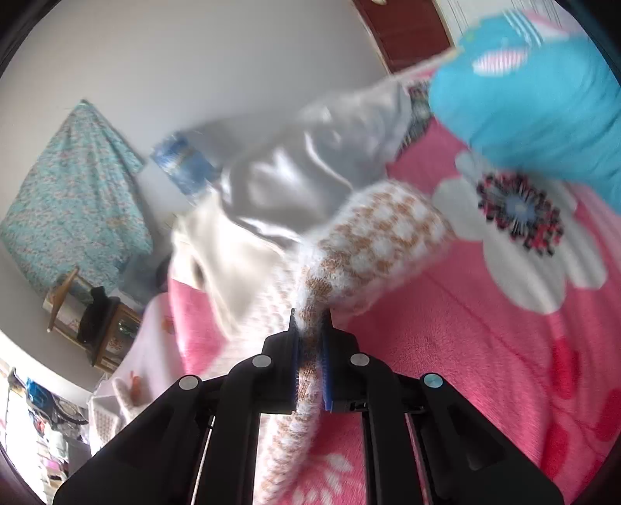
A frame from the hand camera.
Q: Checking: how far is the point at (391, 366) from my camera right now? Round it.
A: About 18cm.
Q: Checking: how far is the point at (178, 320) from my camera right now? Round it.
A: About 36cm.
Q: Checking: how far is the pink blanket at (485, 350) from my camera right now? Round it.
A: About 14cm.
